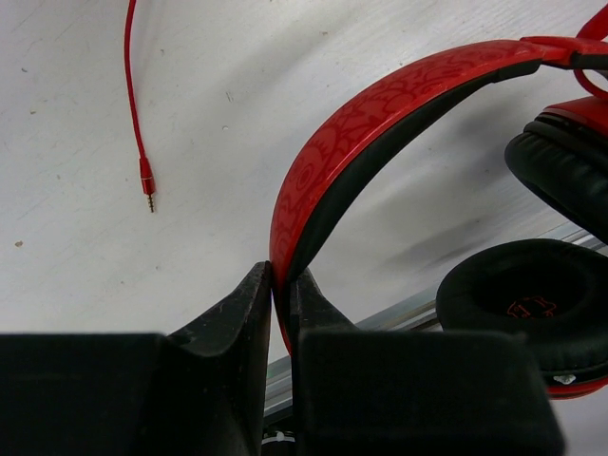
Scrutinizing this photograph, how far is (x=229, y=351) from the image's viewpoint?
60 millimetres

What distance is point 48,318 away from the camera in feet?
1.033

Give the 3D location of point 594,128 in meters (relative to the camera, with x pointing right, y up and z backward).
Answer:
(0.117, 0.041, -0.145)

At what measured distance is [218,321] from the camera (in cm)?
8.7

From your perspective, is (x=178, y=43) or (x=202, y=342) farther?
(x=178, y=43)

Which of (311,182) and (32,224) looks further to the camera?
(32,224)

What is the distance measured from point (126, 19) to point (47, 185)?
12.7 cm

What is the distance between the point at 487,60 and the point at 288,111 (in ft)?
0.468

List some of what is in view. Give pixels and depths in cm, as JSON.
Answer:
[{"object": "red headband", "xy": [380, 105], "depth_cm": 11.5}]

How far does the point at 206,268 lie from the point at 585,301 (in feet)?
0.776

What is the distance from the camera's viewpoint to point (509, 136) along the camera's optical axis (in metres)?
0.242

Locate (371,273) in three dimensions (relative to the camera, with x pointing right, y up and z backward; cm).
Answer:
(5.9, -3.3, -29.3)

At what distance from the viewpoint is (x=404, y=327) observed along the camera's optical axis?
1.051ft

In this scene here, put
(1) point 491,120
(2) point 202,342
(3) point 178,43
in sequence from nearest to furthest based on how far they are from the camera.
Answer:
(2) point 202,342
(3) point 178,43
(1) point 491,120

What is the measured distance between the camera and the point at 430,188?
25.9 cm

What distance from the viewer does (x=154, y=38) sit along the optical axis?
215mm

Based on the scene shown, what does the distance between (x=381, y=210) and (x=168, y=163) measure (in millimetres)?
151

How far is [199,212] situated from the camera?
10.53 inches
